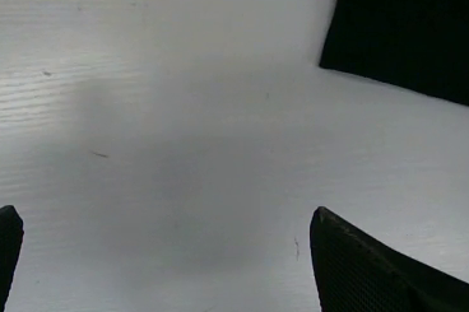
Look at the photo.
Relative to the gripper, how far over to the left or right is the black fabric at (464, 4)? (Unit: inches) 7.8 right
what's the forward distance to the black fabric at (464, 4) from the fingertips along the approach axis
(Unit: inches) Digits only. 8.6
